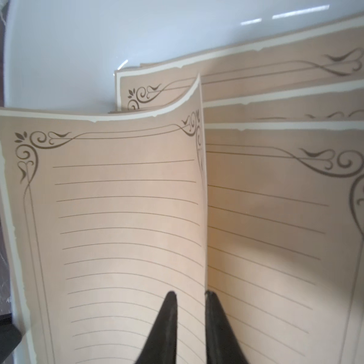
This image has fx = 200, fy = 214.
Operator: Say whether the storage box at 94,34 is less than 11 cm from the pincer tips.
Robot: no
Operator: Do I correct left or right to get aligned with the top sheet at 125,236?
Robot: left
